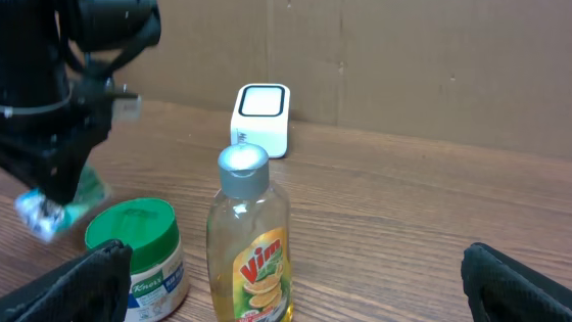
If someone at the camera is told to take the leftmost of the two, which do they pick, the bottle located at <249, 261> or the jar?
the jar
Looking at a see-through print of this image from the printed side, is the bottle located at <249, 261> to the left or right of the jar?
right
